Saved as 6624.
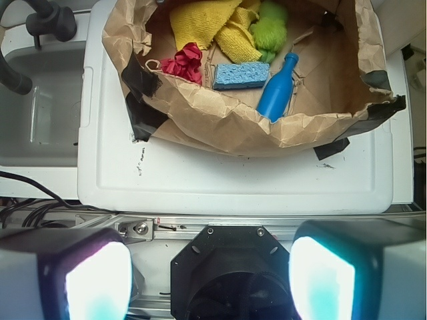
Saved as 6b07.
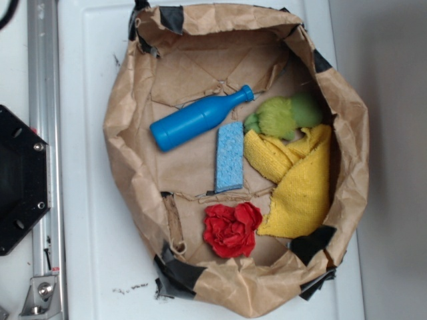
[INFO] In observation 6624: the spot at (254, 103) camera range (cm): 28.8
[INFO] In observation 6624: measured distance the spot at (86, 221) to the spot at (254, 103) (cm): 27.5
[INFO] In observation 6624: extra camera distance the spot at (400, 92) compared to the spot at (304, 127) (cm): 11.3
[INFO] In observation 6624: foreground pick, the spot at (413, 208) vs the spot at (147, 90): spot at (147, 90)
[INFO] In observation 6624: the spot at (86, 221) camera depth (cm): 29.2
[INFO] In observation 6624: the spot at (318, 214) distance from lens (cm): 27.9
